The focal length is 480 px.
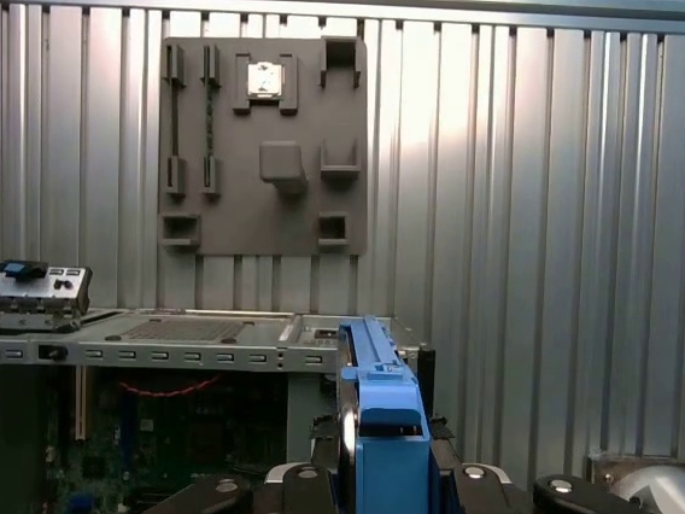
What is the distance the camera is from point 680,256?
0.502 metres

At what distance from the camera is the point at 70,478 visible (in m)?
0.472

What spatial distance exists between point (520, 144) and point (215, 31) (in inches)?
13.16

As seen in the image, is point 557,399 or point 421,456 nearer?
point 421,456

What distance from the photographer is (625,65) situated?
0.502m

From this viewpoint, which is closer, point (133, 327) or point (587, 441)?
point (133, 327)

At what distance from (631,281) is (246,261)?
0.407 metres

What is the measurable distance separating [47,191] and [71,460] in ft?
0.892

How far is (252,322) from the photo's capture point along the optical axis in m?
0.418

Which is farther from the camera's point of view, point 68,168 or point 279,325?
point 68,168

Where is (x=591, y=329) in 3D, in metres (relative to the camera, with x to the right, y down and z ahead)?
(0.265, 0.078, 0.499)

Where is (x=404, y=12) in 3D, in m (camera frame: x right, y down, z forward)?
(0.064, -0.252, 0.494)

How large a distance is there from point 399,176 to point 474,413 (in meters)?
0.261

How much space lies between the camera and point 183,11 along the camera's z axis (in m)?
0.489

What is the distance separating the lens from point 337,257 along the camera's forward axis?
493mm

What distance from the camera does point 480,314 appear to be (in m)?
0.497

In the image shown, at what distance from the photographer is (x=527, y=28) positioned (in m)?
0.497

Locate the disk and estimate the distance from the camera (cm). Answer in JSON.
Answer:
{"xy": [380, 436], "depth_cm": 13.5}
